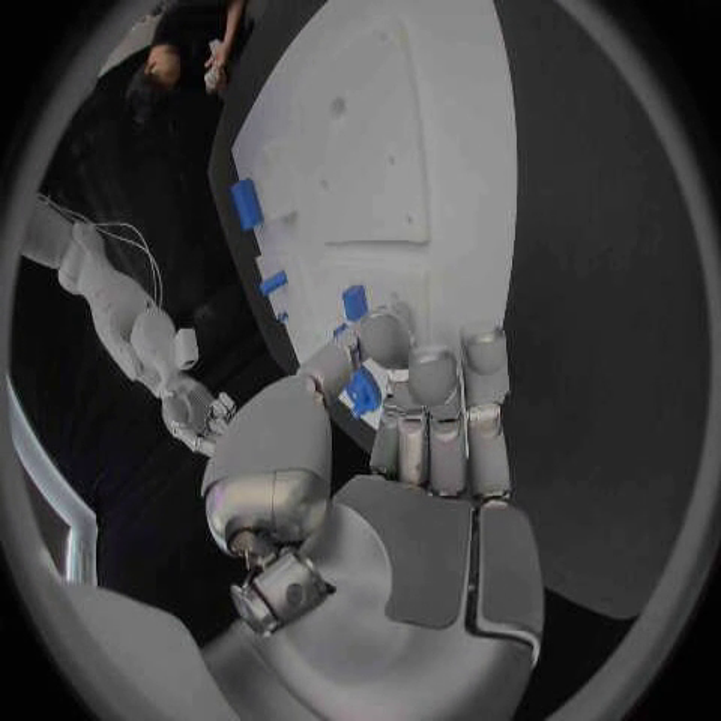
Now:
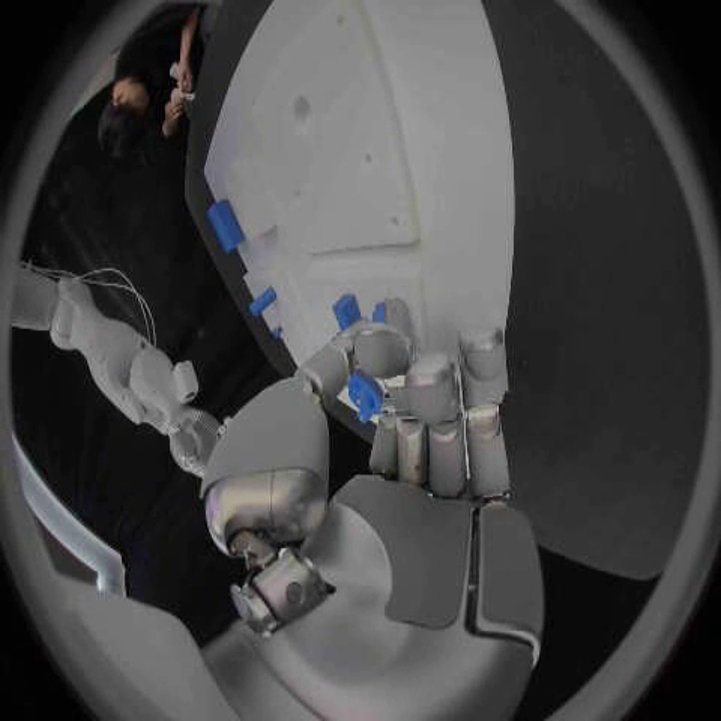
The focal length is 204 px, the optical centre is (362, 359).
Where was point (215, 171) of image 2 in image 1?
[243, 151]
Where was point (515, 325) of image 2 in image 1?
[515, 337]
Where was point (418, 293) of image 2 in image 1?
[423, 291]
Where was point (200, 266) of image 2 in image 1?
[213, 242]
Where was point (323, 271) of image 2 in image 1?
[336, 260]
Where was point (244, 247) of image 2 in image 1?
[261, 228]
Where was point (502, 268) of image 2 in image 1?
[503, 277]
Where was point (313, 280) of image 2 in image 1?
[325, 267]
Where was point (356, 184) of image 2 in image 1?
[378, 181]
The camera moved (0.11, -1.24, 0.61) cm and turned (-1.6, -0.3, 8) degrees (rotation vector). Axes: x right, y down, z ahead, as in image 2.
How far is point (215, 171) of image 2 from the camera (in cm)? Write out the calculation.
Match in image 1: (243, 151)
Lens distortion: too large to triangulate
Depth by eye ≈ 19.7 cm
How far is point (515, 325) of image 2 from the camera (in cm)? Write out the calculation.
Match in image 1: (515, 337)
Lens distortion: too large to triangulate
Depth by eye ≈ 10.0 cm
